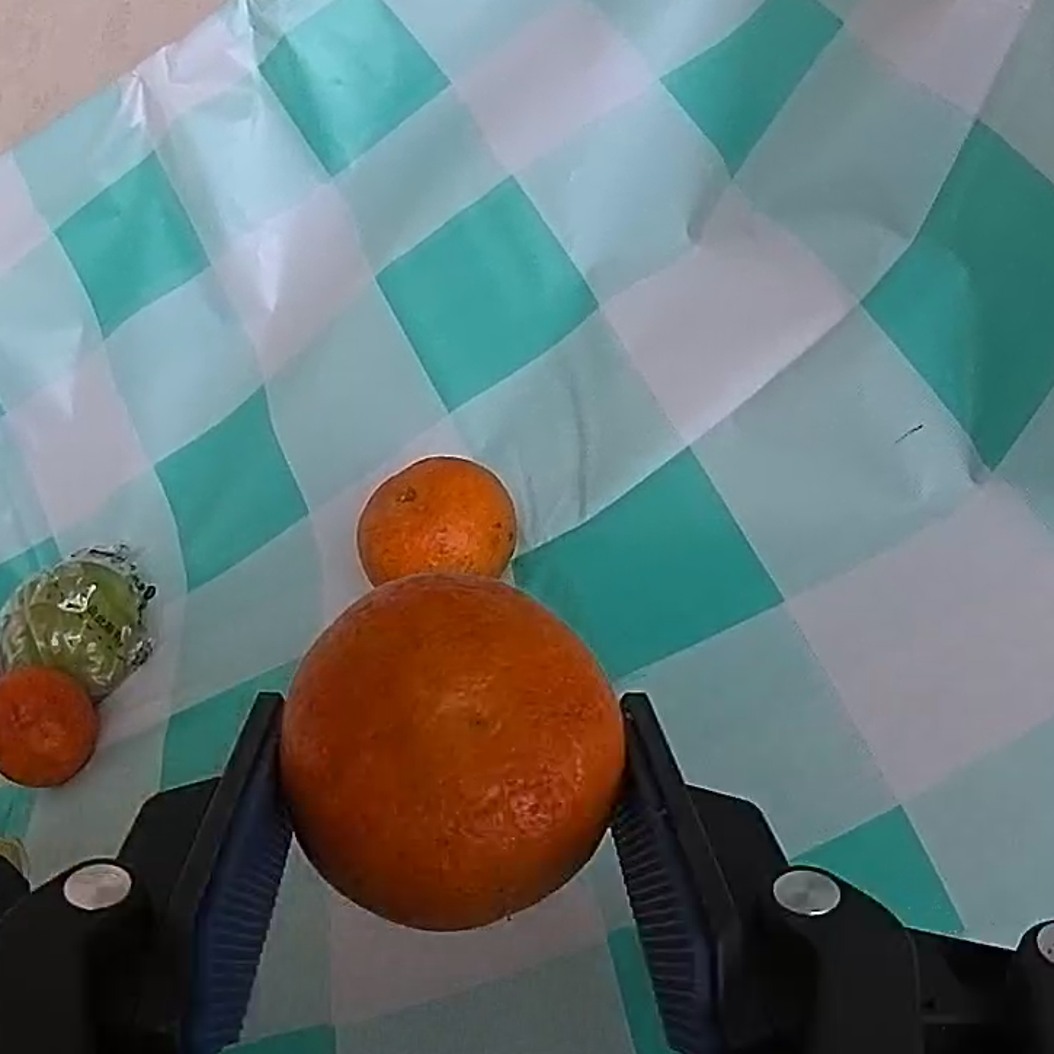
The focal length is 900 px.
So the gripper opens to 10 cm. Is the large orange at [448, 718] too wide for it? (Y/N) Answer: N.
In camera-relative terms, what left/right, up/down and forward/back movement carries the large orange at [448, 718] to the position of the teal checked cloth at [990, 220]? Report lengths in cm. Use signs: + is right and down and forward. Answer: [+12.0, -8.6, +6.7]
